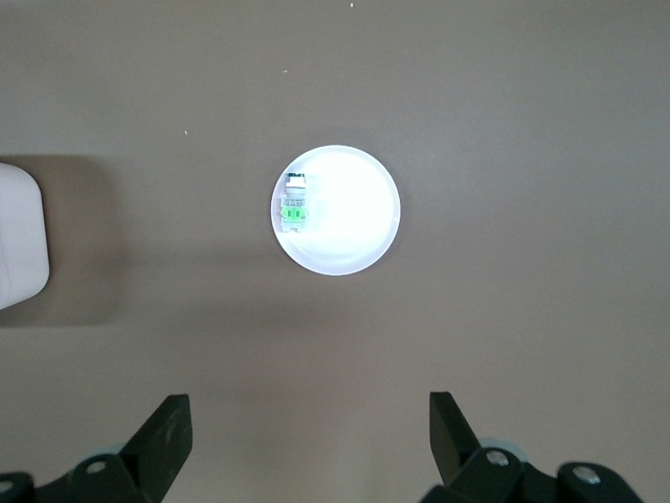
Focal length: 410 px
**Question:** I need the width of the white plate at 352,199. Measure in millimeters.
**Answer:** ~183 millimeters.

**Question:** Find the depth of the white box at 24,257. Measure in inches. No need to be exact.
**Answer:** ~21 inches.

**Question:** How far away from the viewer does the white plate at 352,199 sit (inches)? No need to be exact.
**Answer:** ~23 inches.

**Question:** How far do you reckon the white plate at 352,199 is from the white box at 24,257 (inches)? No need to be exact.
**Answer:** ~18 inches.

